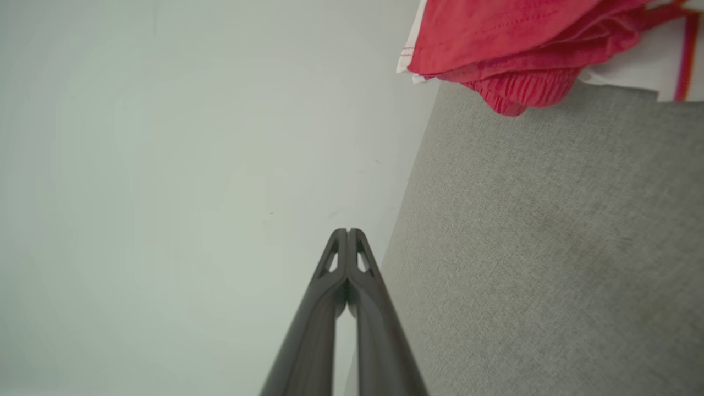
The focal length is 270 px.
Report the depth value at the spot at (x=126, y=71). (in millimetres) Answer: 484
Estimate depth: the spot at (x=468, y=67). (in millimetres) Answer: 134
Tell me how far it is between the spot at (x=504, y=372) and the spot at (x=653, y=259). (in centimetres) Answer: 11.1
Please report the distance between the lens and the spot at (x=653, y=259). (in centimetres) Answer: 10.6
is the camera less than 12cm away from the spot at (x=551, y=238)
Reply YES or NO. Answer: NO
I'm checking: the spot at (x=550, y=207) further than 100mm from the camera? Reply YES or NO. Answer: YES
